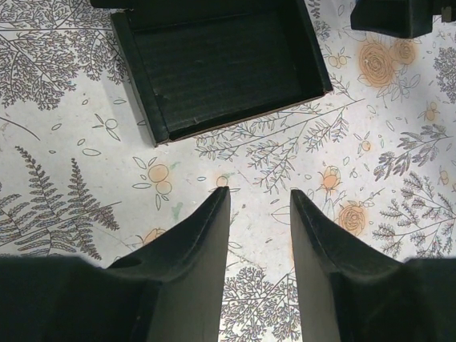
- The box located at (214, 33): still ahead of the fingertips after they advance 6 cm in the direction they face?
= Yes.
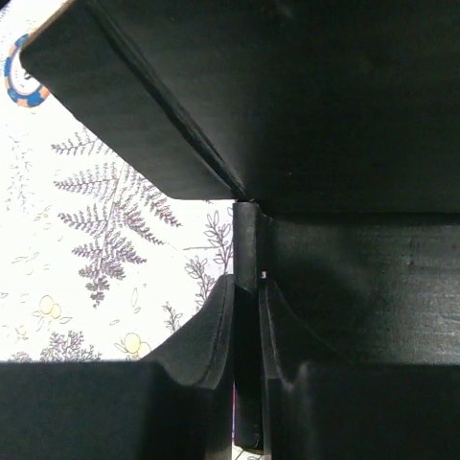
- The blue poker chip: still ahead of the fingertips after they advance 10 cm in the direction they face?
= Yes.
